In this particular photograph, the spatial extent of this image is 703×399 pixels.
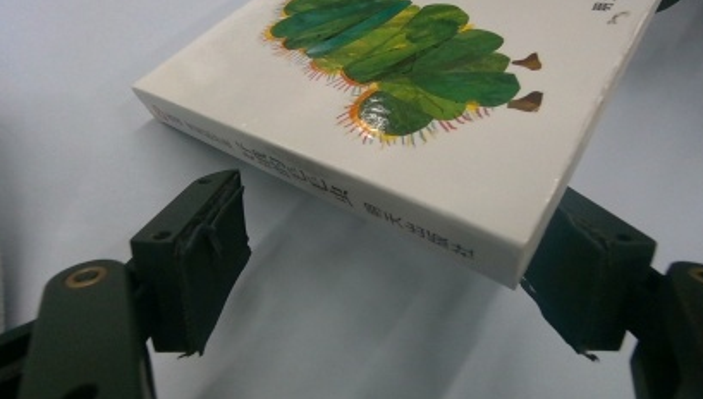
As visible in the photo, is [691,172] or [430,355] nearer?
[430,355]

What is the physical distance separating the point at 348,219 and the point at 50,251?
9.4cm

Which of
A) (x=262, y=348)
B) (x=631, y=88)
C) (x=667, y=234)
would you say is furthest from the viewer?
(x=631, y=88)

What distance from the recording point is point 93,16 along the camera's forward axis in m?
0.152

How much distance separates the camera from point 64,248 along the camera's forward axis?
115 mm

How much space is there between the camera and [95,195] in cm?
12.3

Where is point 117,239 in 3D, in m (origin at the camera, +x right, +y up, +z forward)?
(-0.075, -0.013, 0.118)

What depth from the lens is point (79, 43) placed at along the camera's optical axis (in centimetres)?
14.6

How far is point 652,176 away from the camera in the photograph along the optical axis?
0.153 meters

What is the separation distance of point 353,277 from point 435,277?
0.028 m

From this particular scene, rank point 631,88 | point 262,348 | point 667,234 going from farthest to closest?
1. point 631,88
2. point 667,234
3. point 262,348

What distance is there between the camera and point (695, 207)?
14.9 centimetres

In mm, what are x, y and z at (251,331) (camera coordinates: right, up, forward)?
(-30, -40, 112)

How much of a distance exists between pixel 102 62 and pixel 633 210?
214 millimetres

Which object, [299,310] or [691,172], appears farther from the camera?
[691,172]

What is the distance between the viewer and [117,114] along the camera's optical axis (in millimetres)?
135

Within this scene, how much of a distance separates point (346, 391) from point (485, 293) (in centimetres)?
5.5

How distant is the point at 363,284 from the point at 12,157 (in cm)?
12.5

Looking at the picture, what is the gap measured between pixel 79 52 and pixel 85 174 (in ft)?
0.179

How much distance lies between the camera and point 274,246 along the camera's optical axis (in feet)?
0.404

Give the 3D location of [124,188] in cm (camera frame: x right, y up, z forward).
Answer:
(-7.6, 0.4, 12.5)

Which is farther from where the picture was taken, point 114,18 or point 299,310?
point 114,18

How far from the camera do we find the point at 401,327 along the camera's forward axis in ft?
0.386
